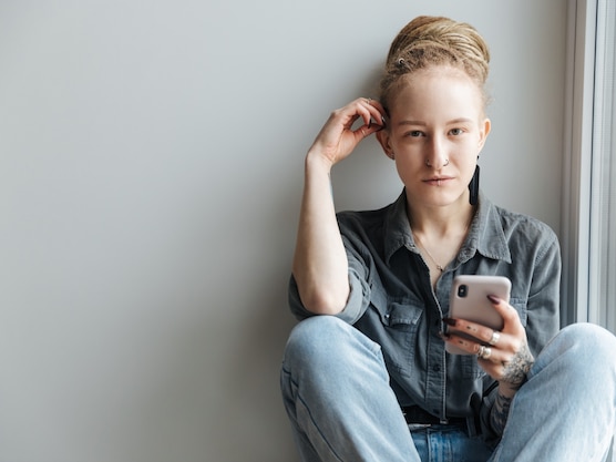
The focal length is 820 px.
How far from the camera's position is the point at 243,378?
5.39 feet

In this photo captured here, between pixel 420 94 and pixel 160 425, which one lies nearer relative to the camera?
pixel 420 94

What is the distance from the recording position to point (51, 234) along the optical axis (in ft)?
5.41

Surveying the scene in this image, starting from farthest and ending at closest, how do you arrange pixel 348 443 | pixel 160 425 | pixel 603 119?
pixel 160 425, pixel 603 119, pixel 348 443

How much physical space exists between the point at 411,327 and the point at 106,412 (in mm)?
673

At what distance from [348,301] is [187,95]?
55cm

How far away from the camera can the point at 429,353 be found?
54.6 inches

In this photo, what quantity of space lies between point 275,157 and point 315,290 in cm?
39

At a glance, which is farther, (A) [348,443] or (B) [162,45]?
(B) [162,45]

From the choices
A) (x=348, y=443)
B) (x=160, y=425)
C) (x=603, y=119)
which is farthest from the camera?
(x=160, y=425)

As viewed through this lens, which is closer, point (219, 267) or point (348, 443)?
point (348, 443)

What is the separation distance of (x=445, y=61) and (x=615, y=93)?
11.3 inches

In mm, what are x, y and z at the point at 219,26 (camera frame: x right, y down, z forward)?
(-168, -391, 1570)

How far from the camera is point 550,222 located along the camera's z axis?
1533mm

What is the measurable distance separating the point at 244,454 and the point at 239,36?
82cm

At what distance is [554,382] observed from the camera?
1.13 meters

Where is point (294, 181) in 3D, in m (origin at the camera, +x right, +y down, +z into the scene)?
(-0.03, -0.10, 1.59)

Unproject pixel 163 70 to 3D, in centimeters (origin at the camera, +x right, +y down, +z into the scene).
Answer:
(-28, -31, 159)

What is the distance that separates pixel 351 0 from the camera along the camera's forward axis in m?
1.53

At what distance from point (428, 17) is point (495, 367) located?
0.63 meters

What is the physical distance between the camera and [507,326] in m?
1.19

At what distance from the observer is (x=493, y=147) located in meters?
1.53

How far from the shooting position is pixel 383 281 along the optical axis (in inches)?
56.7
